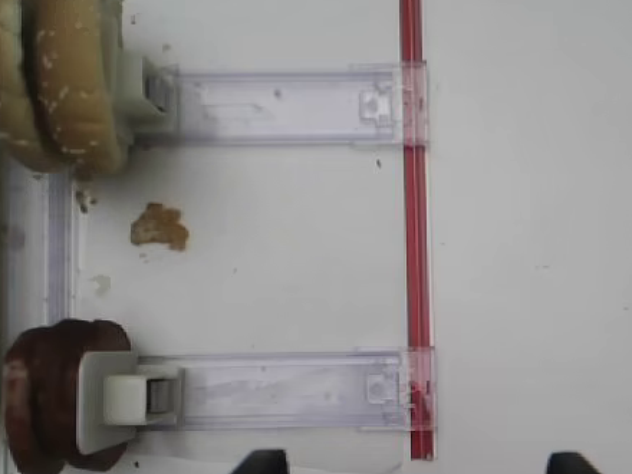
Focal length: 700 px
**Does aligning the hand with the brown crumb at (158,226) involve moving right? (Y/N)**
N.

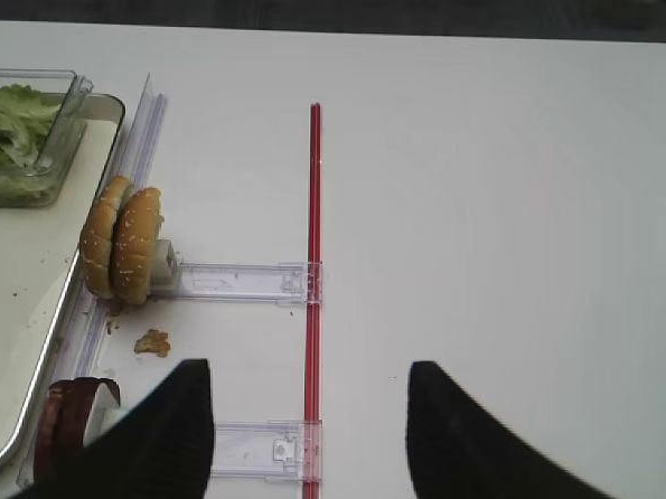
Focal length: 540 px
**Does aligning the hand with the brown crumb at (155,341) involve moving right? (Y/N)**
N.

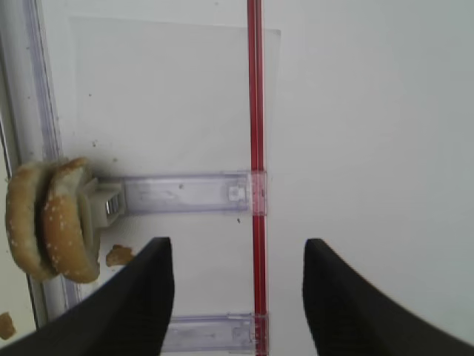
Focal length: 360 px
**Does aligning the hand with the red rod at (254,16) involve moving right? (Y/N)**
Y.

